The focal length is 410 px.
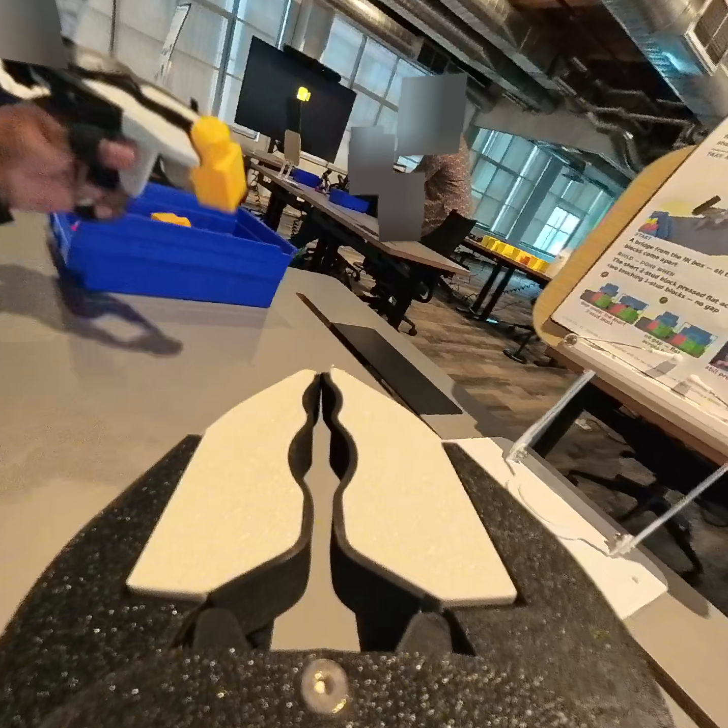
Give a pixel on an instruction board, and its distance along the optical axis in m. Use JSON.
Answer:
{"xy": [700, 249], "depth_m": 0.442}

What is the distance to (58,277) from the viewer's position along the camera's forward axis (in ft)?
1.558

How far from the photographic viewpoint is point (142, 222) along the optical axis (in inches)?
18.38

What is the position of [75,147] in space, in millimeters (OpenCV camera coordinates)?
(-211, -156, 290)

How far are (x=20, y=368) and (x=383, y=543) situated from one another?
388mm

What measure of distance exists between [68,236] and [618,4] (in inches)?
173.46

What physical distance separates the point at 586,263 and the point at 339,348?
0.325 metres

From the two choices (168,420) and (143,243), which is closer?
(168,420)

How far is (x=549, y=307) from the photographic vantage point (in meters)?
0.524

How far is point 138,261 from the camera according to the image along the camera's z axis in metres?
0.497

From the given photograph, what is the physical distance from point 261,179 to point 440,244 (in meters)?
2.038

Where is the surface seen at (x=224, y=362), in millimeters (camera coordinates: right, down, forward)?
(-165, 0, 462)

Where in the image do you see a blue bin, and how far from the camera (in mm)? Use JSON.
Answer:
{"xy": [171, 254], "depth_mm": 514}

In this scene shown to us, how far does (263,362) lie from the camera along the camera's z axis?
500 mm

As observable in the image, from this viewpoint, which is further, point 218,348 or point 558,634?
point 218,348

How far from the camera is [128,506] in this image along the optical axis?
0.069 meters

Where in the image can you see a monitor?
(292,95)

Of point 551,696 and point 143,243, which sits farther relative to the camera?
point 143,243

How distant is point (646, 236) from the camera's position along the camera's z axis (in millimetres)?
475

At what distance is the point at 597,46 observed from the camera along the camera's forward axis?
5347 mm
